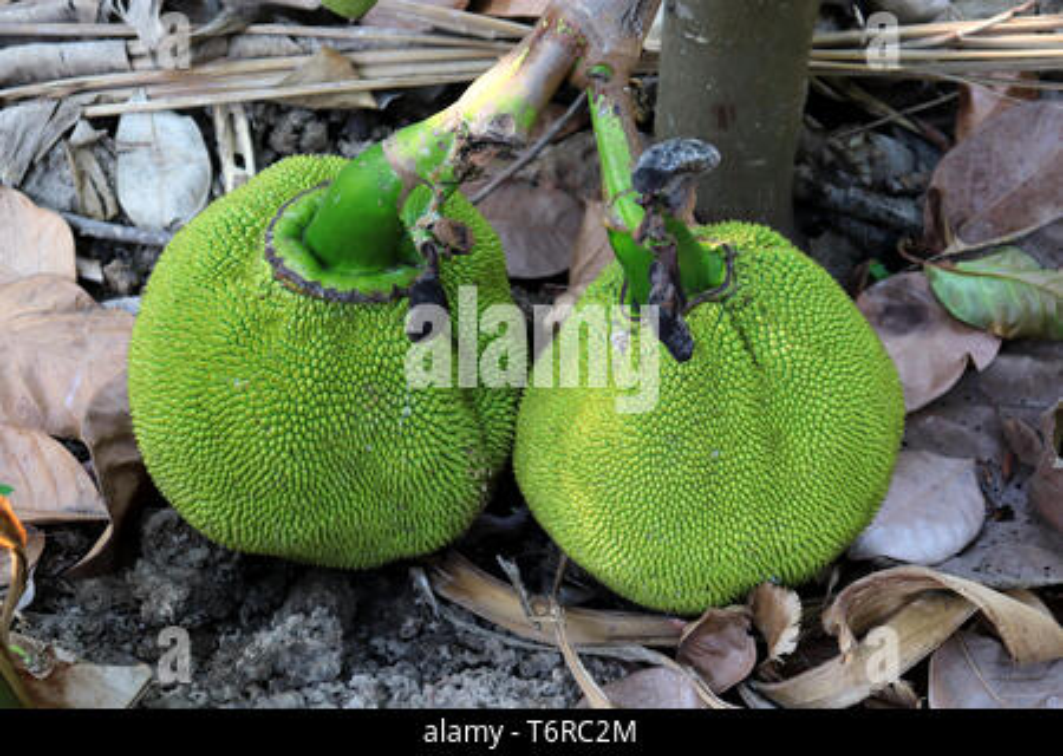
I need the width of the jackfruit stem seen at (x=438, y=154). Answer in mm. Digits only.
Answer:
41
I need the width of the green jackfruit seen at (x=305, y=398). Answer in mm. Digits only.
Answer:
236
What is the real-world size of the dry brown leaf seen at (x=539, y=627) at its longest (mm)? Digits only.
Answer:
159
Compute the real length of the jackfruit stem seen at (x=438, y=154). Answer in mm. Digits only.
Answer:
188
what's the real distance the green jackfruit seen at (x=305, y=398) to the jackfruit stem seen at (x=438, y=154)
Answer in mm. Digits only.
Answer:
159
